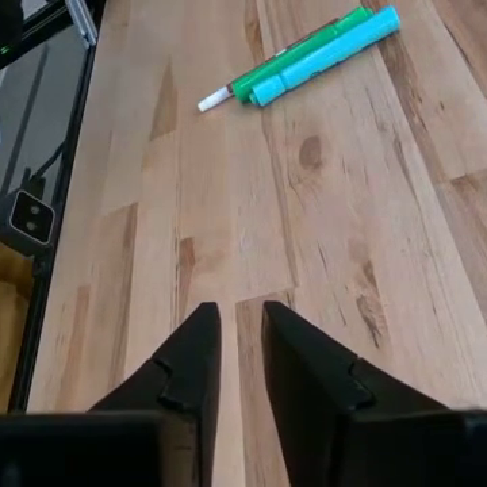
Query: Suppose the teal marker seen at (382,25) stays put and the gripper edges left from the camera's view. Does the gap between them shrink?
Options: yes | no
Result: no
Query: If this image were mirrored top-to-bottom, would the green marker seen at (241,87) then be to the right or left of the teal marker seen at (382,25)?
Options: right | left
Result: left
